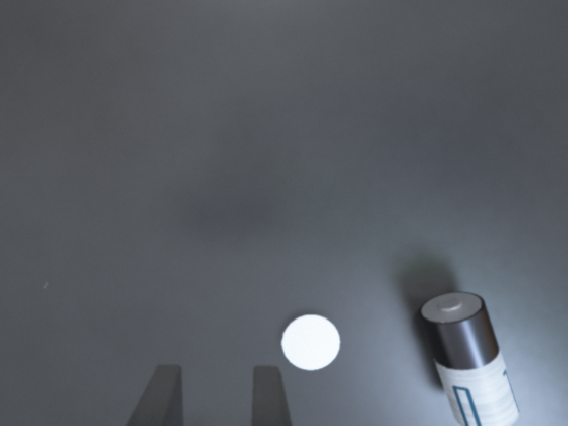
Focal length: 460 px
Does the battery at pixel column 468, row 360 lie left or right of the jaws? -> Right
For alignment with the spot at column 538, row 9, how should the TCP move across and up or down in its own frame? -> 12.3 centimeters to the right, 11.1 centimeters up
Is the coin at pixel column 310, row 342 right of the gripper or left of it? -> Right
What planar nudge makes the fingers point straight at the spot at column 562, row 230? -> 14.2 centimeters to the right, 1.8 centimeters up
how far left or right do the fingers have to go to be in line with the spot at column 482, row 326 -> 9.7 centimeters to the right
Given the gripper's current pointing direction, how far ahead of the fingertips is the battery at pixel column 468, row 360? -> 6.5 centimeters
